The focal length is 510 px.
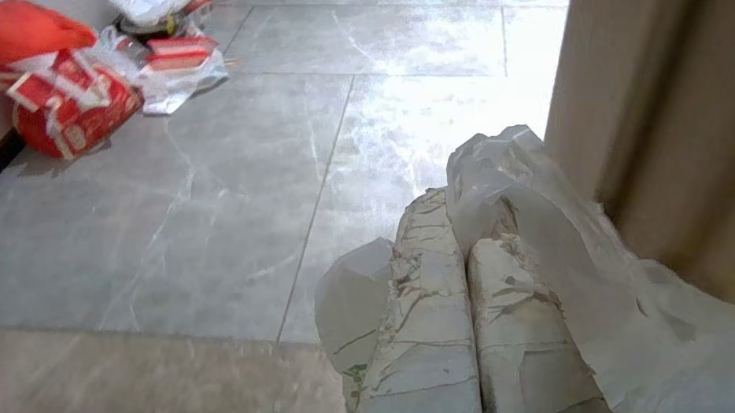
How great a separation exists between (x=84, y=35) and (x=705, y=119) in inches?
52.23

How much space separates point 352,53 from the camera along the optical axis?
1484mm

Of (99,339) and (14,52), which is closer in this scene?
(99,339)

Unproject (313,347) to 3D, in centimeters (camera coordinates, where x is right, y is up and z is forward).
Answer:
(-8.8, -23.3, 83.9)

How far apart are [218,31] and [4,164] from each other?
694 millimetres

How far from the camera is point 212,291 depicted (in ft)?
3.092

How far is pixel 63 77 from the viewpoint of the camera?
114.9 centimetres

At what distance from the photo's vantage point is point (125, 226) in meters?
1.081

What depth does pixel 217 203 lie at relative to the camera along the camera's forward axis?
3.621 ft

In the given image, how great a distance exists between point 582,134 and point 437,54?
46.27 inches

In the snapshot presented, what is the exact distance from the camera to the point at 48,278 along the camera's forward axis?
1006 millimetres

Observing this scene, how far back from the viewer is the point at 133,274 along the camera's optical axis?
38.97 inches

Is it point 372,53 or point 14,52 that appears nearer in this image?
point 14,52

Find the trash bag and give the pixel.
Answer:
(617, 326)

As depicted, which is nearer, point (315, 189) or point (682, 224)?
point (682, 224)

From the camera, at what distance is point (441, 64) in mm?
1405

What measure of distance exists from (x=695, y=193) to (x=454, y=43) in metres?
1.351

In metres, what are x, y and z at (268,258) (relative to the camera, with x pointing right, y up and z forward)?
(-0.186, -0.100, 0.983)
